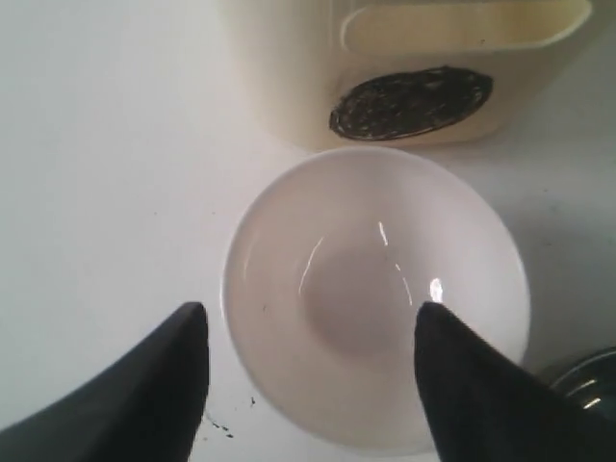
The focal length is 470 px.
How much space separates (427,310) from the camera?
4.39 inches

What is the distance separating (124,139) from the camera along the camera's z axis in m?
0.257

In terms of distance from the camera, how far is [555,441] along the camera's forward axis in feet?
0.209

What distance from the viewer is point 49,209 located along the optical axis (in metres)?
0.241

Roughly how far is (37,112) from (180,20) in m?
0.097

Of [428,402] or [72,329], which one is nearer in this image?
[428,402]

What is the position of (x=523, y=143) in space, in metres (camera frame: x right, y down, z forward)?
(0.122, -0.037, 0.268)

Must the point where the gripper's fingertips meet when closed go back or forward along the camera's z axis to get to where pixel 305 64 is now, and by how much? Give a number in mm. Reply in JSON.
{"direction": "forward", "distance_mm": 39}

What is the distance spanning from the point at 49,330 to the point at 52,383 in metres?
0.024

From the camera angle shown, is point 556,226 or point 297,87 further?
point 556,226

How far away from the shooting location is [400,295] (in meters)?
0.234

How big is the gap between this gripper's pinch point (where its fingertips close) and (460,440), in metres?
0.042

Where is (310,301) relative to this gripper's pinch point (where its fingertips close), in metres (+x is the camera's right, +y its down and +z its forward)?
(0.000, 0.012, 0.107)

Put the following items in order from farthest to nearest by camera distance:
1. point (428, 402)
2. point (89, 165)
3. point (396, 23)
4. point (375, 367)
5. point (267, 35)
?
point (396, 23), point (89, 165), point (375, 367), point (267, 35), point (428, 402)

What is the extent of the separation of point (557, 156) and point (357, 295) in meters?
0.140

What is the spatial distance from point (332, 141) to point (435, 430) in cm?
15.5

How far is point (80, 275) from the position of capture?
0.754 ft

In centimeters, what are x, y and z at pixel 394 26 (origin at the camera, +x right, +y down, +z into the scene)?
(5.2, -10.9, 28.3)

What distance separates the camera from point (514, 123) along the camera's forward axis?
0.272 metres

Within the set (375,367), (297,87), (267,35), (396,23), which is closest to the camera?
(267,35)

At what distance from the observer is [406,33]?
11.11 inches

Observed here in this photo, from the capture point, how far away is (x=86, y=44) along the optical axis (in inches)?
10.90

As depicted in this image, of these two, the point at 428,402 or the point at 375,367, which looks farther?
the point at 375,367

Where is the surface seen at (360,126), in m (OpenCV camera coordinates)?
(0.025, -0.038, 0.218)

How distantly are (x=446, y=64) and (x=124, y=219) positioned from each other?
169 millimetres

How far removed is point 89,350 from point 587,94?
30.3cm

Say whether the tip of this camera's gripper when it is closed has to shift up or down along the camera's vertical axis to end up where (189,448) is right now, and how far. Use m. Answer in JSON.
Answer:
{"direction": "down", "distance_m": 0.020}
